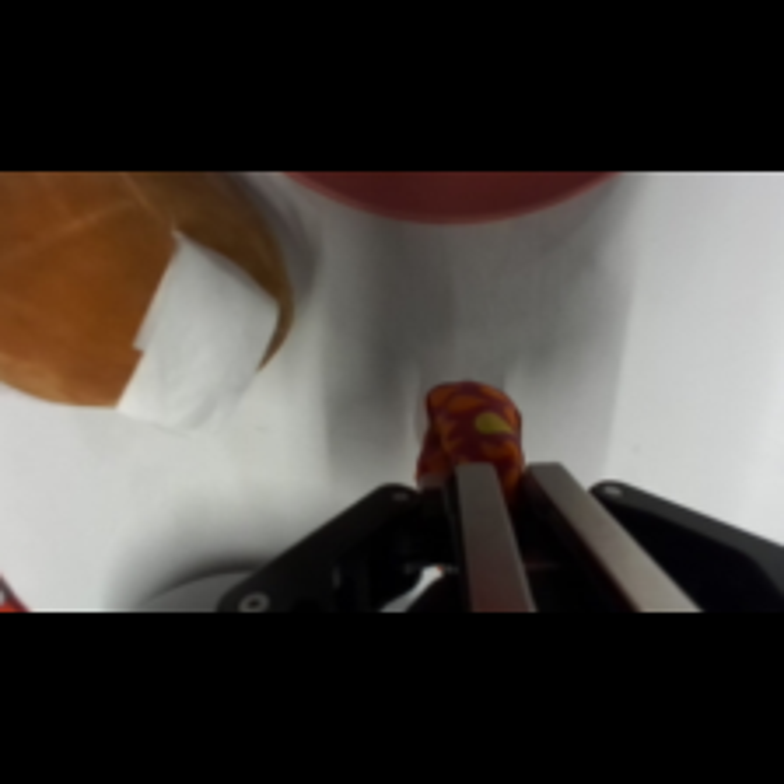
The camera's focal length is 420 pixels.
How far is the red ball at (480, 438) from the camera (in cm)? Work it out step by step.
True span ≈ 2.9 cm
Endpoints: (429, 430), (519, 445)
Span in pixels = √((519 − 429)² + (445 − 430)²) = 91 px
Depth = focal length × true span / span in pixels = 420 × 2.9 / 91 = 13.4 cm
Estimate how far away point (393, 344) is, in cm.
18.0
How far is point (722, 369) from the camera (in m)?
0.19
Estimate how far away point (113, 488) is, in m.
0.20
